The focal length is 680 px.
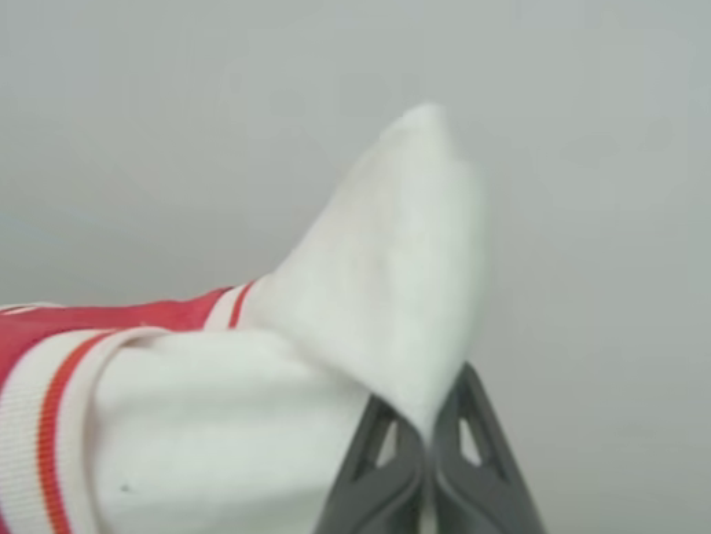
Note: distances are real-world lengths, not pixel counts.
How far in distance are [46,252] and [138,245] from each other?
0.068 meters

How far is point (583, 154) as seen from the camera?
0.397 meters

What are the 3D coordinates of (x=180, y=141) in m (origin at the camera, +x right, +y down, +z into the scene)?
(-0.106, -0.077, 0.434)

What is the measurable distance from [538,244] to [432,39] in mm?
139

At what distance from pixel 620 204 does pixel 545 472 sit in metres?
0.224

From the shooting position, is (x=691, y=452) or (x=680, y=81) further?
(x=691, y=452)

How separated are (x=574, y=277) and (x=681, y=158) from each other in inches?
3.79

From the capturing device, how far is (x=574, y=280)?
1.414 ft

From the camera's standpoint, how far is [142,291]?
19.01 inches

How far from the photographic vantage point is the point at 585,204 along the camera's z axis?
16.12 inches

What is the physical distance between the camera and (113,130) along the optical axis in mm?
438

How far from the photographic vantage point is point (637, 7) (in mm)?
362

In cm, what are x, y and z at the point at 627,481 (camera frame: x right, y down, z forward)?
(21.5, 16.8, 49.6)

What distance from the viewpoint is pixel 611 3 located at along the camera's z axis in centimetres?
36.3

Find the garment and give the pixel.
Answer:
(259, 432)

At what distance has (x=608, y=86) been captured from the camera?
37.9 centimetres
